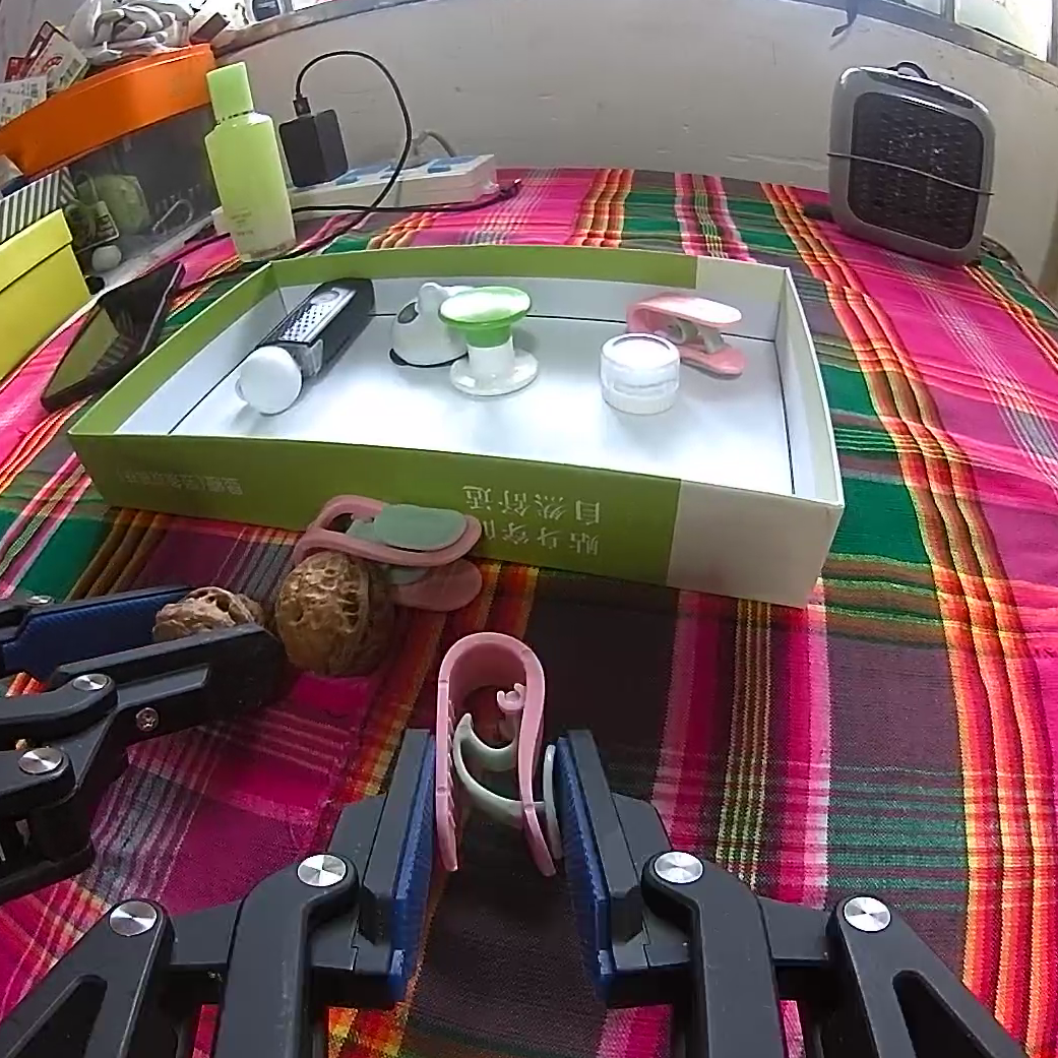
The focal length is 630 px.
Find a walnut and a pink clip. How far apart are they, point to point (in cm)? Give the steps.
Walnut: pixel (333, 611), depth ≈ 13.3 cm
Pink clip: pixel (684, 317), depth ≈ 20.1 cm
Gap across the image ≈ 14.6 cm
Depth gap = 20.1 − 13.3 = 6.8 cm
Straight-line distance = √(gap across the image² + depth gap²) = √(14.6² + 6.8²) = 16.1 cm
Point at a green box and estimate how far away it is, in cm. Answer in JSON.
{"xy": [724, 496], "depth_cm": 12.6}
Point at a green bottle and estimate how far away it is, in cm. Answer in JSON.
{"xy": [243, 147], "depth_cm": 32.0}
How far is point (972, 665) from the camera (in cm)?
12.7
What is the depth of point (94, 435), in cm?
17.7
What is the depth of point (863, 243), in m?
0.32
